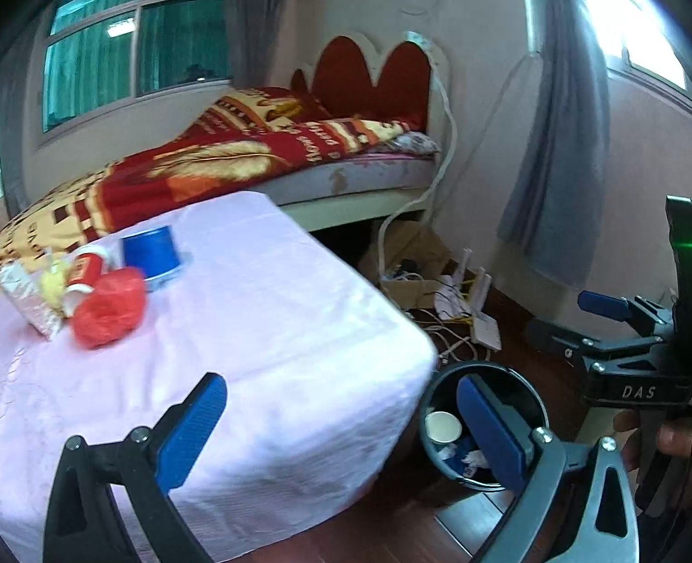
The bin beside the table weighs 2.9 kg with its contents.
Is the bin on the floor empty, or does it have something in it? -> The bin has some trash in it.
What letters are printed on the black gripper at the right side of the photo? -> DAS
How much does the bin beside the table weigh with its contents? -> 2.9 kg
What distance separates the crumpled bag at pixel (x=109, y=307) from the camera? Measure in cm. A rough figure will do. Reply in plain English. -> 18cm or so.
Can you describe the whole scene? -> A table with a pale cloth stands in a bedroom, with a few small items gathered on its left side. Behind it is a bed with a colourful blanket, and a bin and some cables are on the floor nearby. Black grippers with blue pads reach into the view, and a hand is visible at the right edge.
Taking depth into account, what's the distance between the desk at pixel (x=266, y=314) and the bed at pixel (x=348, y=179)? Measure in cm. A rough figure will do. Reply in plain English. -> Looks like 63cm.
